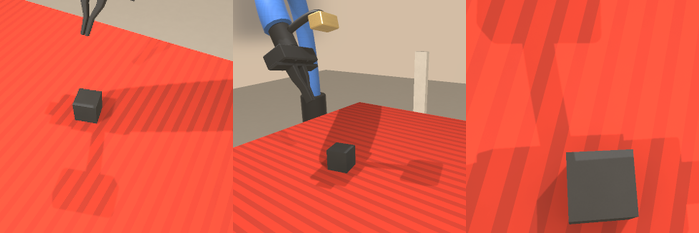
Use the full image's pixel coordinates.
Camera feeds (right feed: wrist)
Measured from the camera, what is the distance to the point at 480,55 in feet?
0.89

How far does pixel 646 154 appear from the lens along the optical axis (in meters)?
0.25

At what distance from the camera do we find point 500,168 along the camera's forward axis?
0.25 m

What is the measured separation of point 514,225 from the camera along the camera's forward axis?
236 mm

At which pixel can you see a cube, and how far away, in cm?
[601,186], 20.5 cm

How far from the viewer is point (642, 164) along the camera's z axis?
25.0 cm
